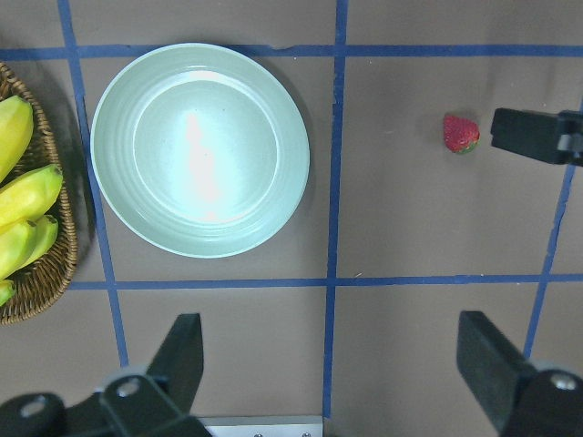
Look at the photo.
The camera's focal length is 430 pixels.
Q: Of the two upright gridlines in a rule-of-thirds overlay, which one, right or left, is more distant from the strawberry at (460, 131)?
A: Left.
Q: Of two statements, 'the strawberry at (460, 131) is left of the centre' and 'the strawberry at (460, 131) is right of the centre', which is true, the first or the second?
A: The second.
